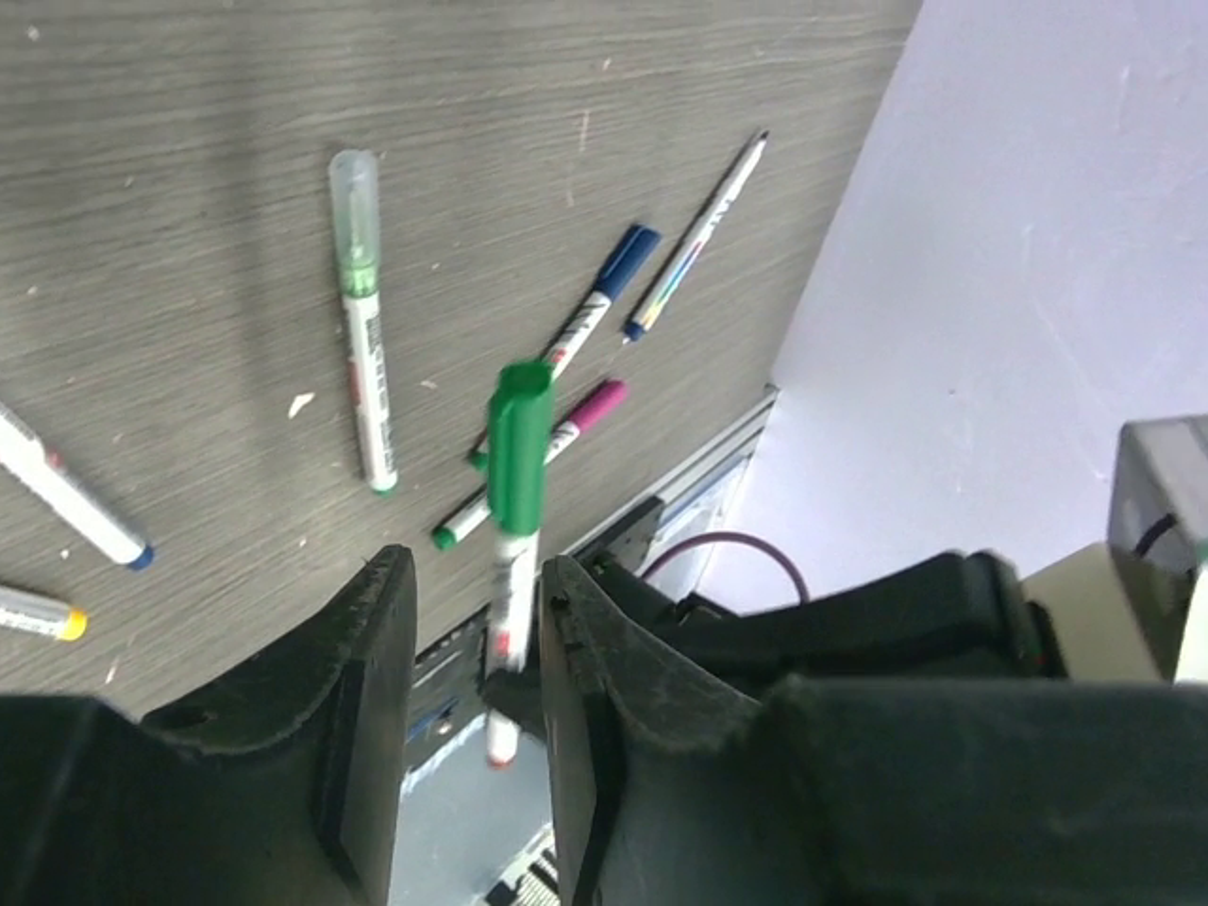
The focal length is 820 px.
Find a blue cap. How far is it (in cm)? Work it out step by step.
Pixel: (638, 240)
Edge pixels: (602, 294), (648, 229)
Span in pixels = sqrt((648 - 602)**2 + (294 - 229)**2) = 80 px
Actual span ~ 3.7 cm
Distance = focal length * actual span / span in pixels = 820 * 3.7 / 80 = 37.9 cm
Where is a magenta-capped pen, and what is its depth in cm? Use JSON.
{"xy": [606, 397], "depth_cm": 43.9}
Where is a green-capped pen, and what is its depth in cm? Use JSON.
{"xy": [523, 401], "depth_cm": 16.0}
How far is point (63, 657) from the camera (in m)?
0.24
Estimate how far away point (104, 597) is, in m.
0.24
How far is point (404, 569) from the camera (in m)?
0.13
